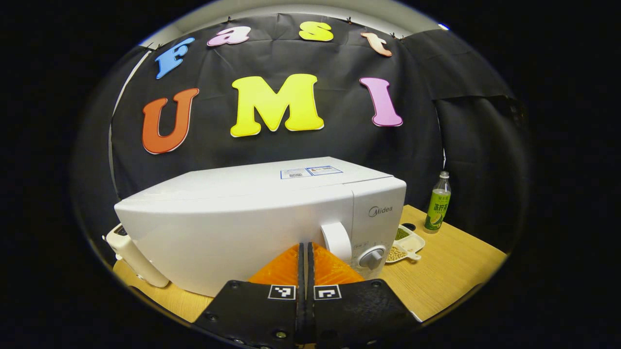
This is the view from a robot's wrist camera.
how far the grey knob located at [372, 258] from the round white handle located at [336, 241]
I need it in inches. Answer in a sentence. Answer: Going straight from the grey knob located at [372, 258] to the round white handle located at [336, 241] covers 3.3 in.
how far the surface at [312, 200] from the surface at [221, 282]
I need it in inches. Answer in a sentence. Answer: Going straight from the surface at [312, 200] to the surface at [221, 282] covers 7.0 in.
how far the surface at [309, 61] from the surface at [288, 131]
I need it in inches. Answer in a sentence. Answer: Going straight from the surface at [309, 61] to the surface at [288, 131] covers 15.4 in.
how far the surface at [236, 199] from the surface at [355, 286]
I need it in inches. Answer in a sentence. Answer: Going straight from the surface at [236, 199] to the surface at [355, 286] covers 4.7 in.
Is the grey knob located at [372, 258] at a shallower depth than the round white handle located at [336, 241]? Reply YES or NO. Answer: NO.
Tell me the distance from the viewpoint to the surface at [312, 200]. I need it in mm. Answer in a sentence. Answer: The surface at [312, 200] has a depth from the camera of 128 mm.
